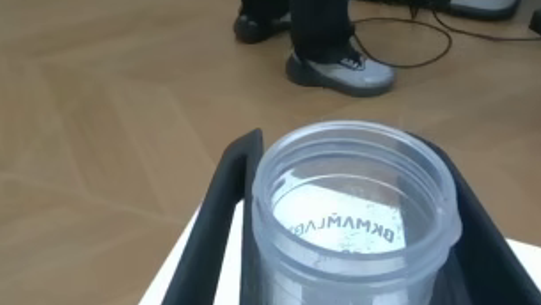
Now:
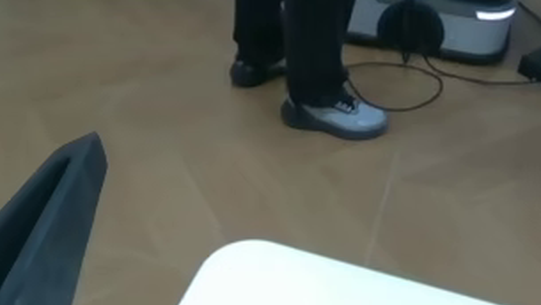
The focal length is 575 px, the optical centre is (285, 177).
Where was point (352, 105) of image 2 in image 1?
[358, 61]
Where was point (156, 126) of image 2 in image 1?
[159, 82]
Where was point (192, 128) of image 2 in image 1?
[195, 84]
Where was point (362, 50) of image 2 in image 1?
[369, 5]
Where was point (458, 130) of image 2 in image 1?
[467, 87]
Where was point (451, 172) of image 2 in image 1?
[459, 130]
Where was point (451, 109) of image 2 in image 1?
[460, 65]
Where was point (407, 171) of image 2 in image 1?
[414, 128]
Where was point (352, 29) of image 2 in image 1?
out of view
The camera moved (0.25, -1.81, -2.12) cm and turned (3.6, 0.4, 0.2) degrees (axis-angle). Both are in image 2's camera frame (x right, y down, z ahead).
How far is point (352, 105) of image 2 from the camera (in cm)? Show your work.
Same point in image 1: (358, 61)
Lens distortion: small
With the camera's turn undone = (358, 61) rotated by (-3.6, -0.4, -0.2) degrees = (353, 98)
Shift in y = 98 - 105 = -7 px, too small to triangulate
Depth by eye ≈ 148.1 cm
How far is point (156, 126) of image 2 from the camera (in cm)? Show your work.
Same point in image 1: (159, 82)
Lens distortion: small
With the camera's turn undone = (159, 82) rotated by (-3.6, -0.4, -0.2) degrees = (156, 119)
Shift in y = 119 - 126 = -7 px, too small to triangulate
Depth by eye ≈ 153.3 cm
